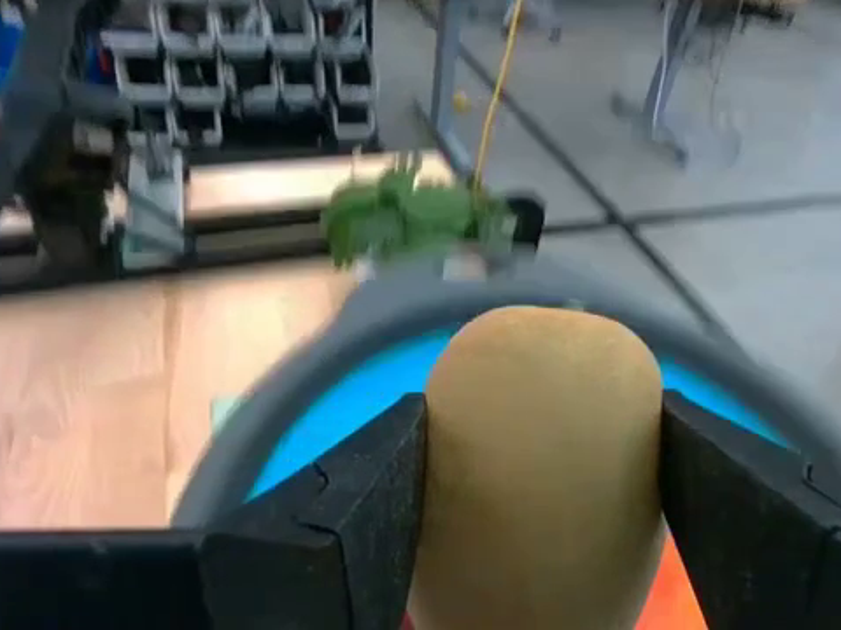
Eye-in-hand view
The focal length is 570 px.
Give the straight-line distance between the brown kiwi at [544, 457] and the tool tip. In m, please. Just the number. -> 0.020
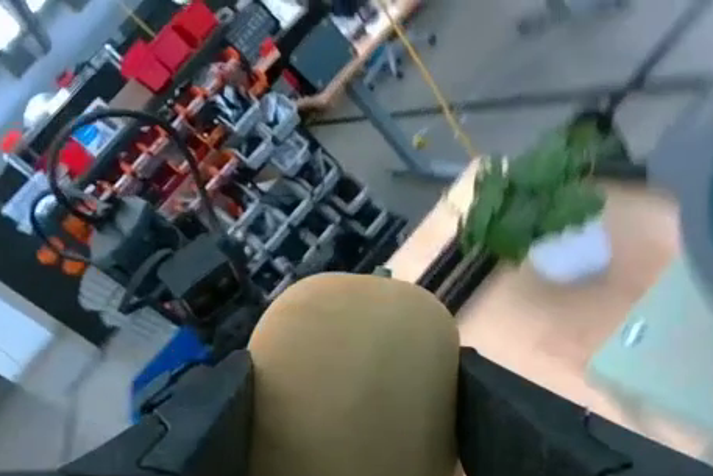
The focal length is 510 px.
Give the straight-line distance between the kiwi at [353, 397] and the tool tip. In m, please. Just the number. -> 0.020
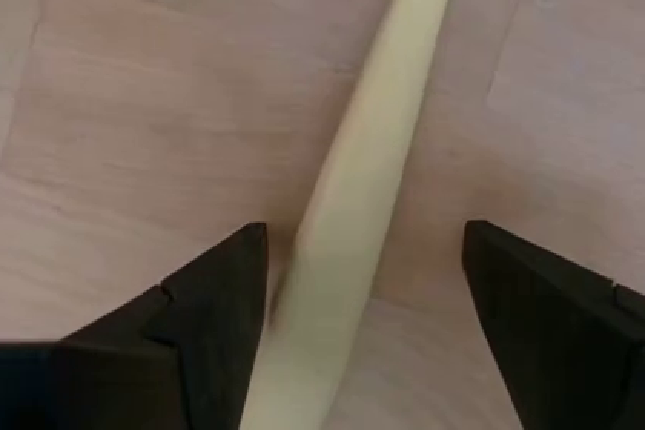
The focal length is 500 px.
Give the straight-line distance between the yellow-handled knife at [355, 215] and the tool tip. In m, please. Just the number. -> 0.010
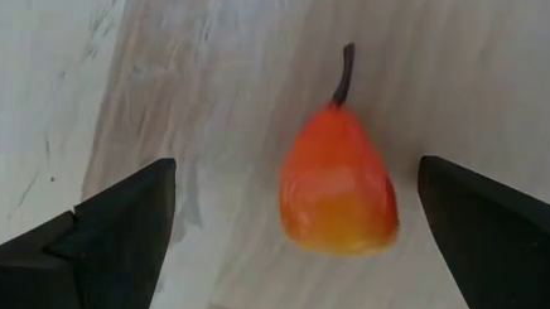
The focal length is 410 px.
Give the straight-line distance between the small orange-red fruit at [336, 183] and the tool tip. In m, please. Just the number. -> 0.022
